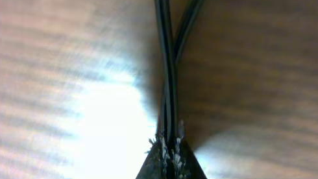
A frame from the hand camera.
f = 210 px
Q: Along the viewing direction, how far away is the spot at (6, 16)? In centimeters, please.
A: 8.4
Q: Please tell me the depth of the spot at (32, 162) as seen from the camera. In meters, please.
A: 0.115
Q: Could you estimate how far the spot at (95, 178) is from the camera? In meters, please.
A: 0.112
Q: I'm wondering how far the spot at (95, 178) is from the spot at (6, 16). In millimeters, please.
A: 85
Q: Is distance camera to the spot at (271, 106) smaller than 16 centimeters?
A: yes
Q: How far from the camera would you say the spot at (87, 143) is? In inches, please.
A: 4.1
